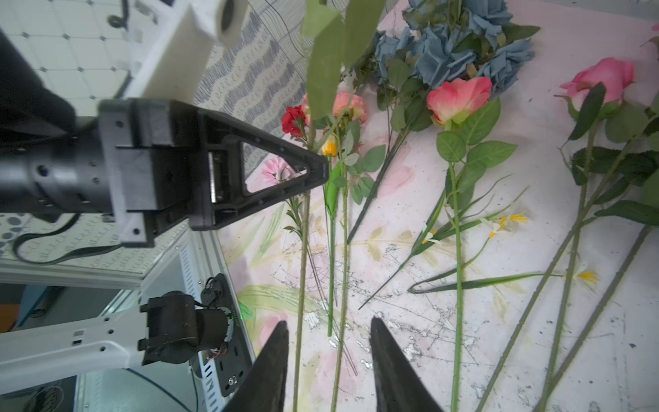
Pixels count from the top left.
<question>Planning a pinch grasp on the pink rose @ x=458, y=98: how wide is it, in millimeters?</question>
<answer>Something like 48 millimeters.</answer>
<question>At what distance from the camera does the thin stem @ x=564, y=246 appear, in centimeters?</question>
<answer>Approximately 24.0 centimeters.</answer>
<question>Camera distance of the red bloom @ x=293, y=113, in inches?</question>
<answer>Approximately 18.9 inches.</answer>
